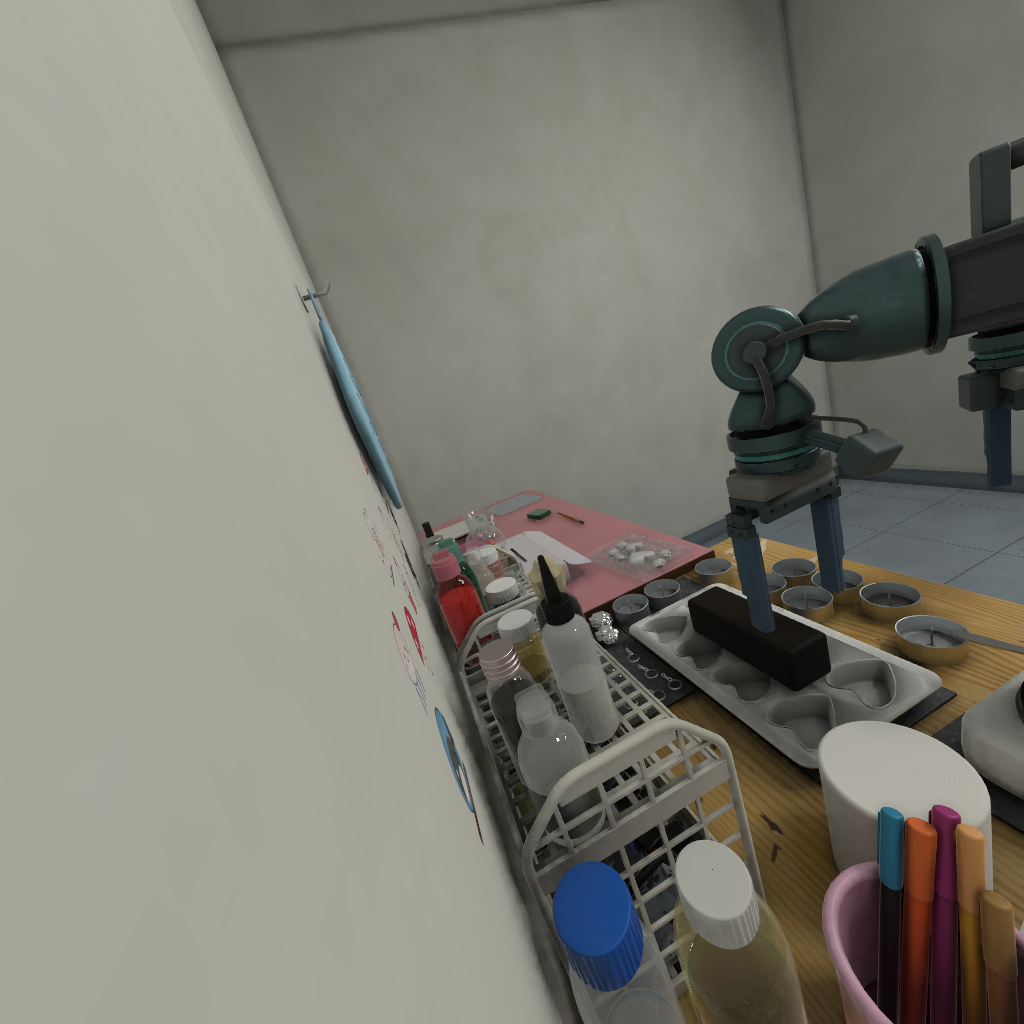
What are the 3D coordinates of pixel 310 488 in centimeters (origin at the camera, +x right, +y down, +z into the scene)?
(-5.8, -0.7, 11.9)

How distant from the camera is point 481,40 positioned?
170.4 centimetres

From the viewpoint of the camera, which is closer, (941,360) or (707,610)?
(707,610)

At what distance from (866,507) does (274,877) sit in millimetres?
2928

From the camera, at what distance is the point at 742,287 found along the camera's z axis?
88.64 inches

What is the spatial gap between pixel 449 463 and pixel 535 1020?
1879 mm

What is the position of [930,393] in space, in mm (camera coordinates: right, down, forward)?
(2106, -596, 2092)

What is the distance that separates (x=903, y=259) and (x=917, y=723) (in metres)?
0.40

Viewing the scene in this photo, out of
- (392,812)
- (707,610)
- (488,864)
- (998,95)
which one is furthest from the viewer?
(998,95)

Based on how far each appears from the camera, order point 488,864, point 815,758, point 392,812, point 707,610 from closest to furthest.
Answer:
point 392,812 < point 488,864 < point 815,758 < point 707,610

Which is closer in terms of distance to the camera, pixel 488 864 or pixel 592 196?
pixel 488 864

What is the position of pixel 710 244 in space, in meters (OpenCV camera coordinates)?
(1.029, -1.386, 2.154)

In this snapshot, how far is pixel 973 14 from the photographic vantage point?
1.55m

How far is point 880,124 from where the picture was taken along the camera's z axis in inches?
74.51

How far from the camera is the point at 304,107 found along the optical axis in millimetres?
1570

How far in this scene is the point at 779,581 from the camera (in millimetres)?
624

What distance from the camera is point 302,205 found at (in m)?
1.62

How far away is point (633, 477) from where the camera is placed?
2.25m

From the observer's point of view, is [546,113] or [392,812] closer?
[392,812]

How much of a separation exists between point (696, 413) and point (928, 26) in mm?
1662

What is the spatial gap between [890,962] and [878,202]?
293.2 cm

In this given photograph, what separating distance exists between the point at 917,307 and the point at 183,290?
1.249 ft

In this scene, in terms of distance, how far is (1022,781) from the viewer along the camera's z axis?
0.29m
